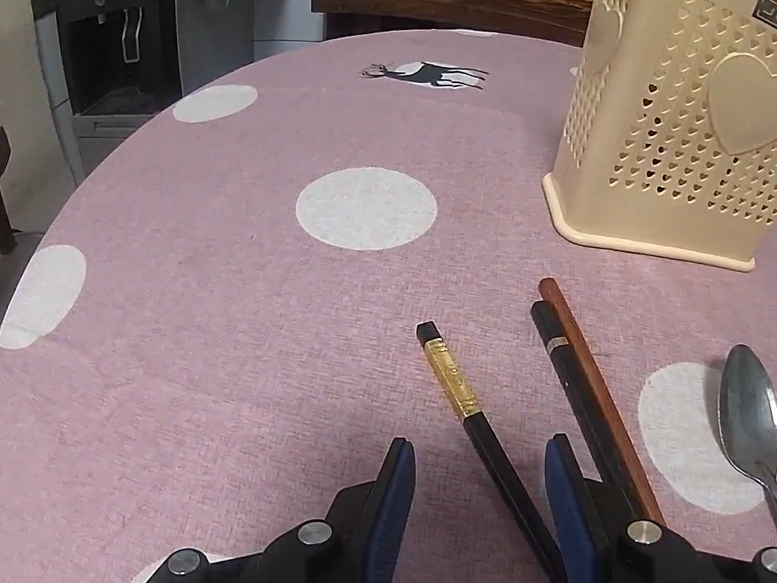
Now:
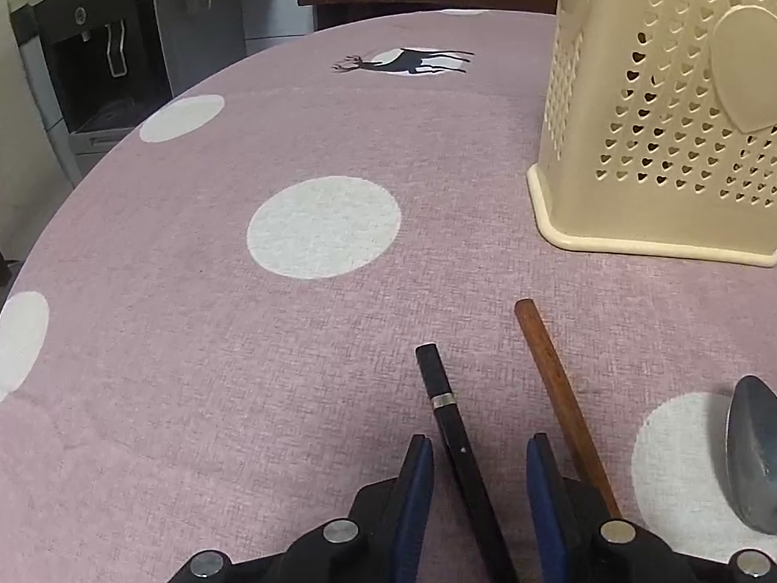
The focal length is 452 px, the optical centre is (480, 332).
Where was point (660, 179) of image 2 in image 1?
[660, 189]
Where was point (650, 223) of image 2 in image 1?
[648, 226]
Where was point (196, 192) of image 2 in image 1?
[240, 170]
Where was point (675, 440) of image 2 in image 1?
[671, 397]
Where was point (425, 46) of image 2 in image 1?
[444, 62]
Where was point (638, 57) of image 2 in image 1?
[652, 89]
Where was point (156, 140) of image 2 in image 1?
[191, 120]
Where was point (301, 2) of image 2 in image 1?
[314, 9]
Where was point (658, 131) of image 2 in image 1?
[661, 149]
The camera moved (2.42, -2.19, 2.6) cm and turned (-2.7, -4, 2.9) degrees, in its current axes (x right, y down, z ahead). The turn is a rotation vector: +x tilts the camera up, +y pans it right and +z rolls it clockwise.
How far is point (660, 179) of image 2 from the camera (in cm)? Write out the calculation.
In image 1: (660, 189)
Lens distortion: too large to triangulate
Depth ~ 16.1 cm
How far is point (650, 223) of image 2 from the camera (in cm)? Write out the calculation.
In image 1: (648, 226)
Lens distortion: too large to triangulate
Depth ~ 17.7 cm
